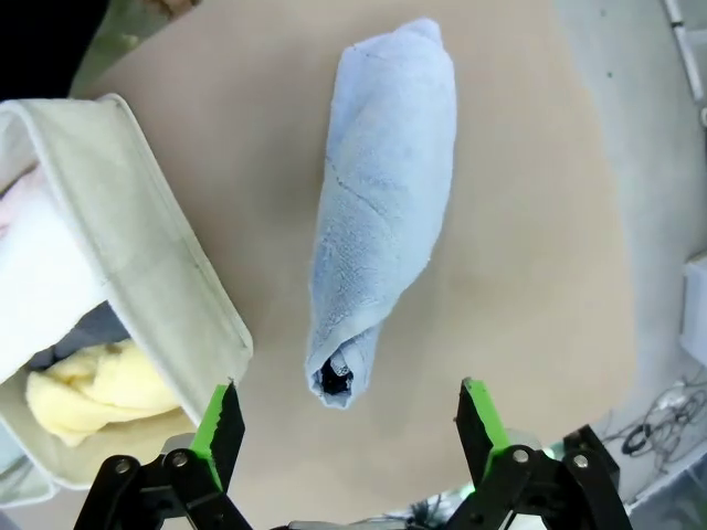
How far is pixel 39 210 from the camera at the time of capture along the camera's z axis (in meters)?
0.187

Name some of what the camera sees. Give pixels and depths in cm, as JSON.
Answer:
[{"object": "towel", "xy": [381, 199], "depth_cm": 19.6}]

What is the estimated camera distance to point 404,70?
237 millimetres

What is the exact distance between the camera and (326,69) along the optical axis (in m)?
0.289

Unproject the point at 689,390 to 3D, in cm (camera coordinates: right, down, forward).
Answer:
(200.8, 69.6, 170.4)

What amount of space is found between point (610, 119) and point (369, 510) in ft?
4.747

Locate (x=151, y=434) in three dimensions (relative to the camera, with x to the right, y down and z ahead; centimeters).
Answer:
(-19.0, 15.1, 32.1)

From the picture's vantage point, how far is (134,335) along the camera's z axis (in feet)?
0.677

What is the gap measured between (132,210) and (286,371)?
0.710 ft

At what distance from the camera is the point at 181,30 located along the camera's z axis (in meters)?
0.268

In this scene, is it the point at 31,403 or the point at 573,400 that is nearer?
the point at 31,403

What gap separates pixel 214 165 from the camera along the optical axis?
31.0 cm

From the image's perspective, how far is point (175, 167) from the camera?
308 mm

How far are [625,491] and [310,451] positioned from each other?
2830mm

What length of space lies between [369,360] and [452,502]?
25.83 inches

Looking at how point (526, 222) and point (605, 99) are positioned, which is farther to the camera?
point (605, 99)

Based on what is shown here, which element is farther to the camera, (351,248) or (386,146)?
(386,146)

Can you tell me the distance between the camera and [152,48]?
27.0 centimetres
